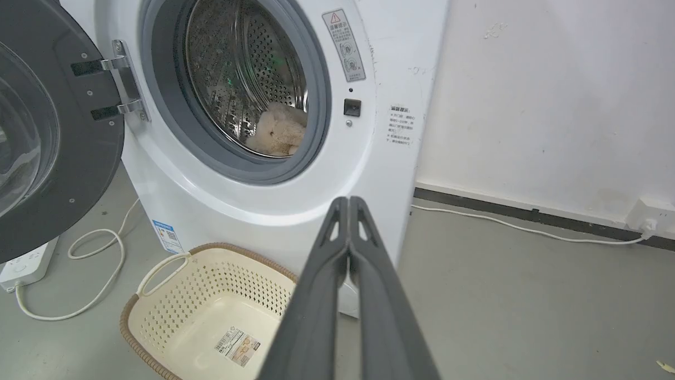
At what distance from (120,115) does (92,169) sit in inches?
4.13

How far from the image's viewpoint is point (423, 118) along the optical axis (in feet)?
1.033

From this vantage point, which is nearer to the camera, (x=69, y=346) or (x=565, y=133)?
(x=69, y=346)

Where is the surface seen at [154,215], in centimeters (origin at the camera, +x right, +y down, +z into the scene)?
(-44.2, 6.2, 65.6)

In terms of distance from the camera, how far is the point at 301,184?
1.513 feet

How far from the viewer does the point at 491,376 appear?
51.7 cm

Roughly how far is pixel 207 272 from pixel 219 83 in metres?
0.422

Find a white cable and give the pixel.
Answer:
(122, 257)

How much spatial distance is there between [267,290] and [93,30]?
0.561m

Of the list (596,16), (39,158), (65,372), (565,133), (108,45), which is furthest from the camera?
(565,133)

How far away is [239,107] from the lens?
64.4 centimetres

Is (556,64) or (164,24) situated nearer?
(164,24)

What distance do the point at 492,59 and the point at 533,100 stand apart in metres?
0.157

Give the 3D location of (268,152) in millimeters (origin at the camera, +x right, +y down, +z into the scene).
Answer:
(-158, -86, 628)

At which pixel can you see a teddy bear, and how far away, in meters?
(278,136), 0.613 meters

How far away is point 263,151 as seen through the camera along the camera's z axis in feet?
2.068

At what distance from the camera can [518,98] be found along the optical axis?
717 mm

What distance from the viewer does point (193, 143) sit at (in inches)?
19.82

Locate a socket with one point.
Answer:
[651, 213]

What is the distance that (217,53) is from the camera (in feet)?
1.853

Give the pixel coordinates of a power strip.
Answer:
(25,264)
